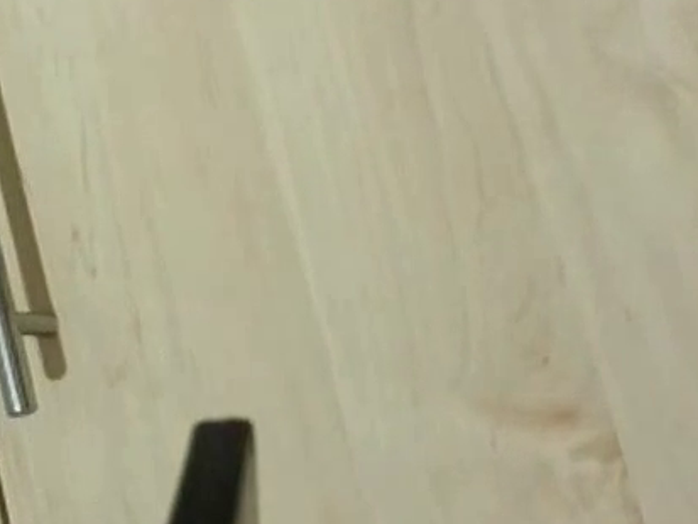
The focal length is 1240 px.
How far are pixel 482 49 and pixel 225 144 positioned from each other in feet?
0.342

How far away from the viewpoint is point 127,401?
0.474 metres

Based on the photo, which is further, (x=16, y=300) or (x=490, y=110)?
(x=16, y=300)

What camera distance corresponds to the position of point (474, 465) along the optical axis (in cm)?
40.7

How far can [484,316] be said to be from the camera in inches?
16.16

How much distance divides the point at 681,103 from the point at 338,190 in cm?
12.2

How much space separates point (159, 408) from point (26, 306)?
0.077 meters

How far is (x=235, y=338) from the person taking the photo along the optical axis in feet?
1.489

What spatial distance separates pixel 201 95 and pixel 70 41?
7.0 cm

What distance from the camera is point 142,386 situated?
47.1 centimetres

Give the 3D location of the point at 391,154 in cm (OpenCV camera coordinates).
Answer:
(1.5, -3.7, 43.1)

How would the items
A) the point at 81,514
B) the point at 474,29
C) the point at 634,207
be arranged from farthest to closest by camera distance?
the point at 81,514 > the point at 474,29 > the point at 634,207

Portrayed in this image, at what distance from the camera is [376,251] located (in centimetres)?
43.1

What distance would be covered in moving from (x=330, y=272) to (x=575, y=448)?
0.351 feet

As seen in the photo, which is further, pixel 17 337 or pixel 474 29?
pixel 17 337

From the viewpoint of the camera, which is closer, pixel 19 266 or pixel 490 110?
pixel 490 110

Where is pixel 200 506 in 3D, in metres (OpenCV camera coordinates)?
(-0.016, 0.026, 0.130)

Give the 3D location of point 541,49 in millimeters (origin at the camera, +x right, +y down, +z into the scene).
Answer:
(63, -69, 409)

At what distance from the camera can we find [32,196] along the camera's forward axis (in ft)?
1.657

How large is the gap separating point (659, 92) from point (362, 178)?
10.6 cm

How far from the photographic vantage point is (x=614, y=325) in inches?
15.37

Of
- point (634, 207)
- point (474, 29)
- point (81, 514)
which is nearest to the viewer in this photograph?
point (634, 207)

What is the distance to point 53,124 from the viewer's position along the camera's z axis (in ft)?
1.651
